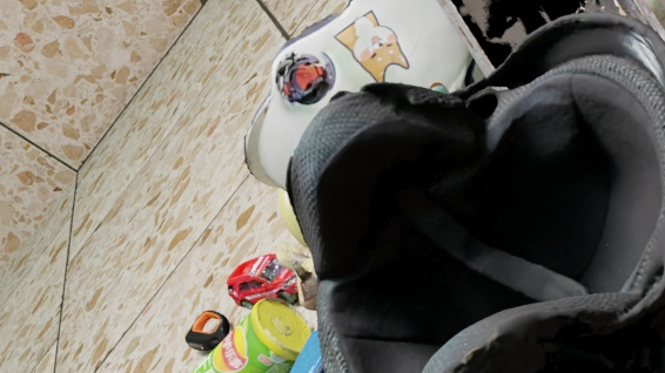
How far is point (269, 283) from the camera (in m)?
1.139
